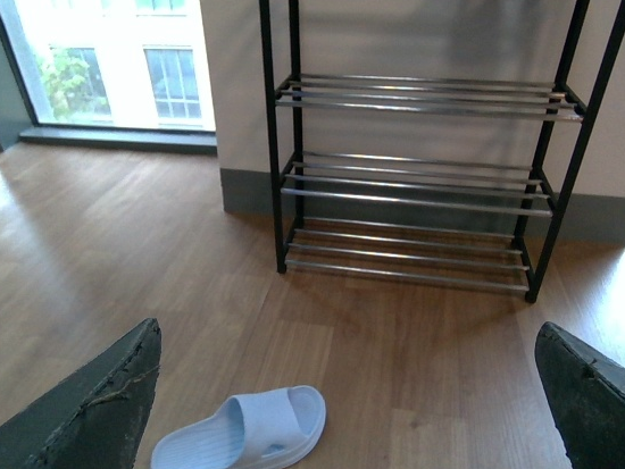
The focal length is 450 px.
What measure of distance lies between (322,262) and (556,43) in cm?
61.4

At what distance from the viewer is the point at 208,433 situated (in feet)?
2.089

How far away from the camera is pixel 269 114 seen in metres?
0.769

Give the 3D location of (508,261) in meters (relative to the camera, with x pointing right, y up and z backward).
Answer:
(0.430, -0.060, -0.992)

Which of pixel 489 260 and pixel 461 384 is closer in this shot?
pixel 461 384

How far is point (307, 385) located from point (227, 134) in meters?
0.641

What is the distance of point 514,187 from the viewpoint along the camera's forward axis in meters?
0.994

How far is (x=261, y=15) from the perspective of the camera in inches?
26.07

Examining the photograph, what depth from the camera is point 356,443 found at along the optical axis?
63.8cm

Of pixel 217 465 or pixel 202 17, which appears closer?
pixel 217 465

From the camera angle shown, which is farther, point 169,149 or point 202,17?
point 169,149

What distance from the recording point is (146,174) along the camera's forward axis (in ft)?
4.546

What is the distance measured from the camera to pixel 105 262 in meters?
0.999

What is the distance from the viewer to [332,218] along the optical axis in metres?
1.133

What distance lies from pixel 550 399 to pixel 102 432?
0.087m

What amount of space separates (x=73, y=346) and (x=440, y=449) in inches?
24.88

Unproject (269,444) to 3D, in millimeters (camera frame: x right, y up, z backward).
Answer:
(-57, -282, -607)

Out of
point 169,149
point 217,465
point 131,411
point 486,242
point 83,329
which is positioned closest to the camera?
point 131,411

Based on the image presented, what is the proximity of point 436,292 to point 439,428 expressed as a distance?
0.311m

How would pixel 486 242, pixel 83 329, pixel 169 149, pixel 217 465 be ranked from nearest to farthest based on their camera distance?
pixel 217 465
pixel 83 329
pixel 486 242
pixel 169 149

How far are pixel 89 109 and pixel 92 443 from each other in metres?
1.769

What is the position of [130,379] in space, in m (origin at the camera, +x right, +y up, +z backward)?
(-0.033, -0.027, -0.082)

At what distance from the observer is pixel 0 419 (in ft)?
2.228
